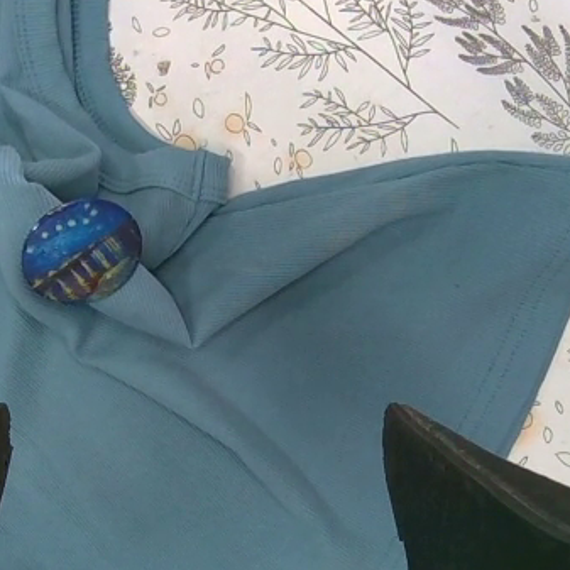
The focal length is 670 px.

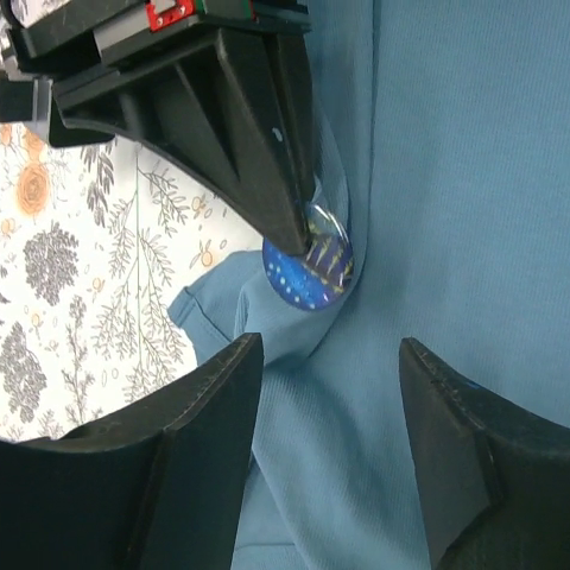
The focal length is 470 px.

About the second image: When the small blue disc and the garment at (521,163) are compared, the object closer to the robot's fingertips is the small blue disc.
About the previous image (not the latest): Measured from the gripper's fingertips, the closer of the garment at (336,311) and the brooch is the brooch.
